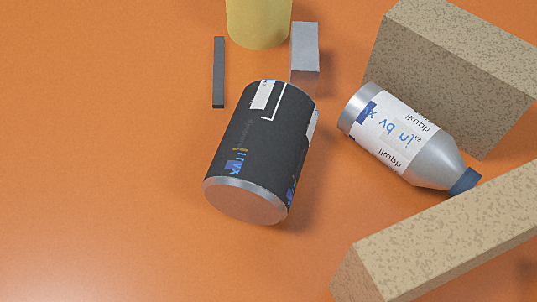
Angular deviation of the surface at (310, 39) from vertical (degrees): 90
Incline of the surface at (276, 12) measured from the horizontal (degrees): 90
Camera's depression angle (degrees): 59
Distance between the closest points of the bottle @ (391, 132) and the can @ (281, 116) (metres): 0.020
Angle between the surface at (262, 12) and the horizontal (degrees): 90
